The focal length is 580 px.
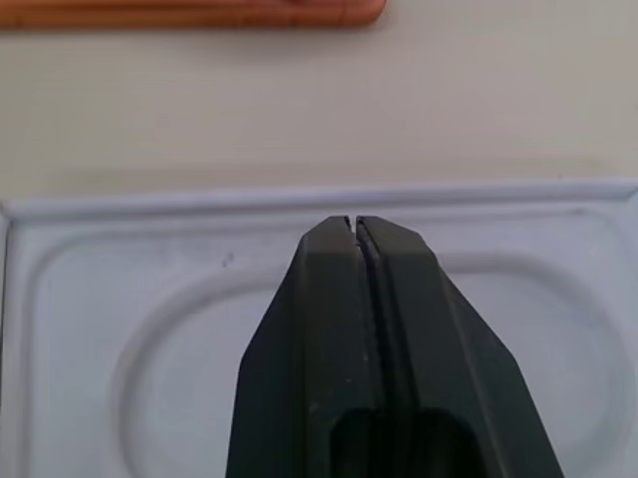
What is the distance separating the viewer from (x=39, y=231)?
136 millimetres

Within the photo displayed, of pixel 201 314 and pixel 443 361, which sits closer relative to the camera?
pixel 443 361

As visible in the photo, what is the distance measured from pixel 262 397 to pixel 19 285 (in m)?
0.092

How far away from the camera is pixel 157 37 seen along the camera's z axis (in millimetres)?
175

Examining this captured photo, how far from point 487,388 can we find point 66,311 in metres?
0.100

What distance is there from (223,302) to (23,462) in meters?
0.053

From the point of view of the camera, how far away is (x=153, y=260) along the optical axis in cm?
14.0

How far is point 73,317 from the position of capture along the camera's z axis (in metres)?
0.130

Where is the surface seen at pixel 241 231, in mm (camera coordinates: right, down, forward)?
(-20, -2, 149)

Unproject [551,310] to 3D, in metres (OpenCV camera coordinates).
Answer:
(0.065, 0.020, 0.164)

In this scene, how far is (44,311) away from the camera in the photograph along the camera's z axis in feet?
0.421

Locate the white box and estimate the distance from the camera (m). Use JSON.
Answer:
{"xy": [63, 327], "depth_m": 0.128}

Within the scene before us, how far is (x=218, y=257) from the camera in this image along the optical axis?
0.144 metres

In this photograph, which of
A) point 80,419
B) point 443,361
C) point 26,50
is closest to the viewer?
point 443,361

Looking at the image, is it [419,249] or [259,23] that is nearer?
[419,249]

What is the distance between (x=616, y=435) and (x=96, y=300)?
13.5 cm

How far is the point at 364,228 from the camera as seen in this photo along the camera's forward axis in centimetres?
8.9

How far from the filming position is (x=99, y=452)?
0.120m
